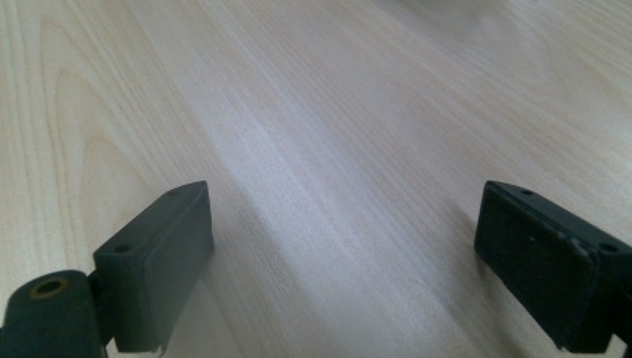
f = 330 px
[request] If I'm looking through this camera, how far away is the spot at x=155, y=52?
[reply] Close to 0.144 m.
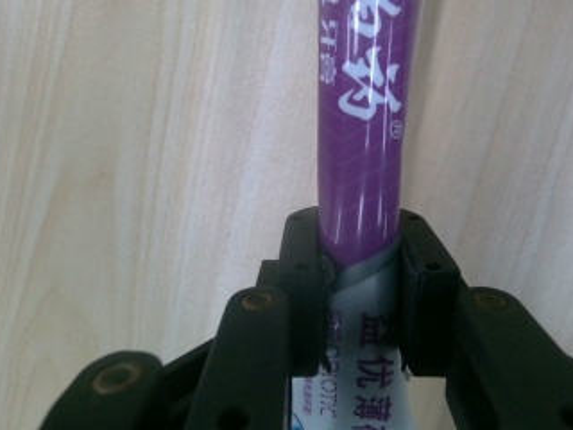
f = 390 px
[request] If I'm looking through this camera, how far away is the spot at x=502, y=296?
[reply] Close to 0.069 m.
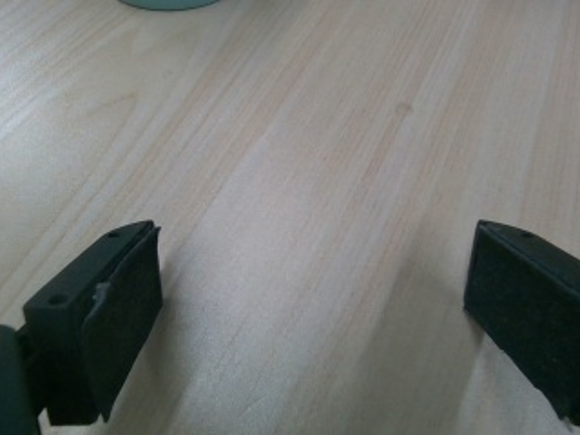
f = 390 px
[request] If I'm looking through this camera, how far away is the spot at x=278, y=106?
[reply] Close to 0.135 m.
